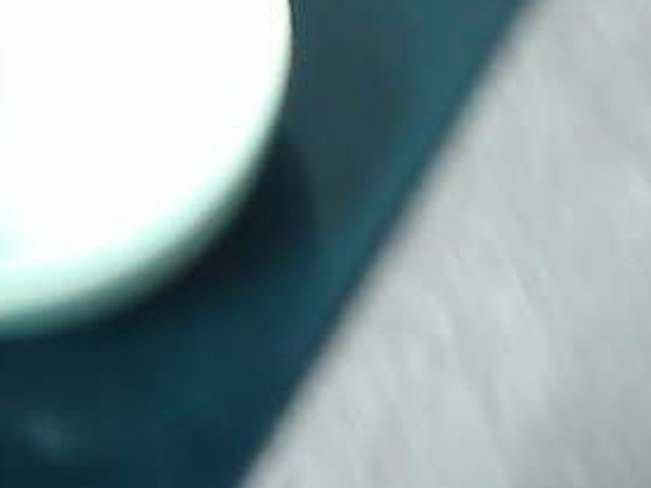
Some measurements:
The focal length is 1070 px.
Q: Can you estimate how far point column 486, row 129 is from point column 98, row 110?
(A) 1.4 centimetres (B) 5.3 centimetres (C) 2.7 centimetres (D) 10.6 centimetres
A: (D) 10.6 centimetres
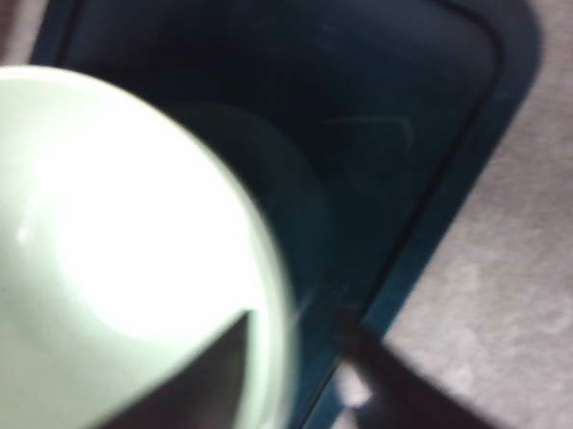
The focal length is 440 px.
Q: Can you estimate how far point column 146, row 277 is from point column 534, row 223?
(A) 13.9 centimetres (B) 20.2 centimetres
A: (A) 13.9 centimetres
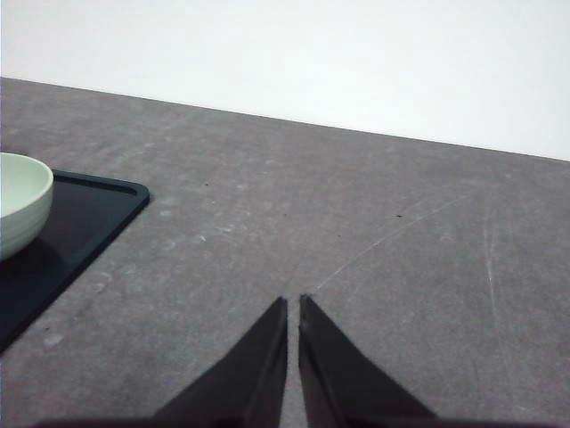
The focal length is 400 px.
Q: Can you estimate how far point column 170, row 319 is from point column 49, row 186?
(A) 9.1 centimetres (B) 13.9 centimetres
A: (B) 13.9 centimetres
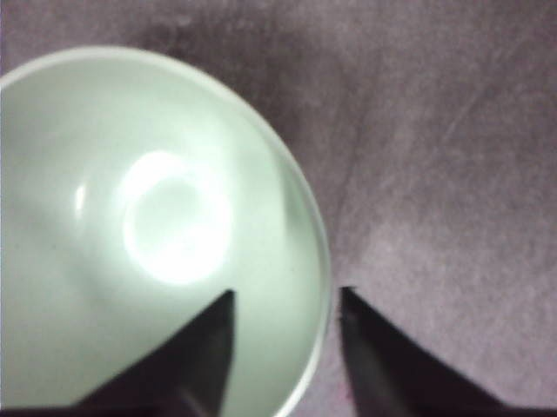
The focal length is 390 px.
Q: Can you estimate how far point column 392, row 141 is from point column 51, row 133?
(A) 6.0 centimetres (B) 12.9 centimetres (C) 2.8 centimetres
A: (B) 12.9 centimetres
